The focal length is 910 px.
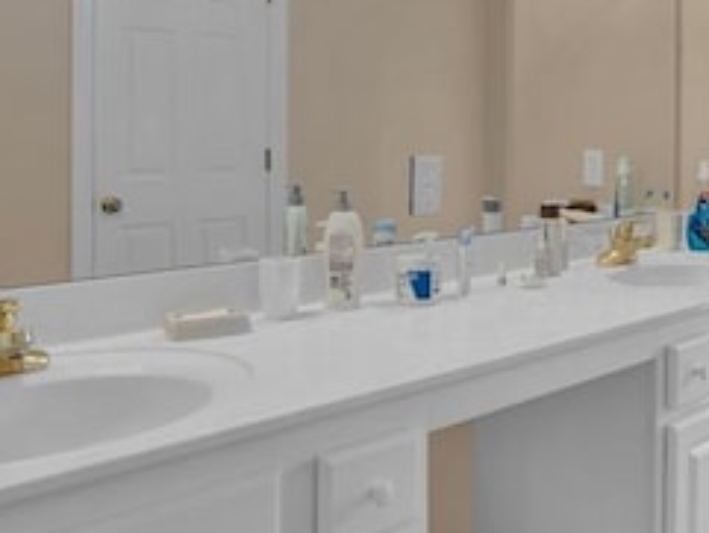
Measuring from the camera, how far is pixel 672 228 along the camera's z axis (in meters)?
2.61

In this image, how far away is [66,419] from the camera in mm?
1444

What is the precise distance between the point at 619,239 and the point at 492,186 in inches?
17.0

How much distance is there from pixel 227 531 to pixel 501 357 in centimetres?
50

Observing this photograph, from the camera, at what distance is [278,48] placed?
1799mm

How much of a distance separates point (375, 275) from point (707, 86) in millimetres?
1243

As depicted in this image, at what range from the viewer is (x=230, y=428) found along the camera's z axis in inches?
45.7

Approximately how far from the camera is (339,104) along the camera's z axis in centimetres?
191

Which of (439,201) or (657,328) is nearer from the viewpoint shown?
(657,328)

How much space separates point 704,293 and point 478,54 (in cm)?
76

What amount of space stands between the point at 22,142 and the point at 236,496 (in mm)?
716

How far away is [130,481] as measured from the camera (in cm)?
111

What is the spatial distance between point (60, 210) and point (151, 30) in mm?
334

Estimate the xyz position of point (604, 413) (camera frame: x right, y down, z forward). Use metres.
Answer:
(0.52, 0.30, 1.88)

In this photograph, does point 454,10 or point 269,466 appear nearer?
point 269,466

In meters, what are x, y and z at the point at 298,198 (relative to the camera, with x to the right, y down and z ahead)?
(-0.10, -0.14, 1.86)

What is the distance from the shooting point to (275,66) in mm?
1800

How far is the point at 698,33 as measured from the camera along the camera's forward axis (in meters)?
2.53

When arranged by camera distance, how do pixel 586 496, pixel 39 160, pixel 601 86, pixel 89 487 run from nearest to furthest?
pixel 89 487 → pixel 39 160 → pixel 586 496 → pixel 601 86

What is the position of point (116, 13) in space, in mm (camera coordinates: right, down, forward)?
(-391, -432, 1606)

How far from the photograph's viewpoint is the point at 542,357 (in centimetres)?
156

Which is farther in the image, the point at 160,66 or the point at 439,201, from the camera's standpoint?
the point at 439,201

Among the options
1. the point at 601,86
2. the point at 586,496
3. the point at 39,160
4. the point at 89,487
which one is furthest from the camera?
the point at 601,86
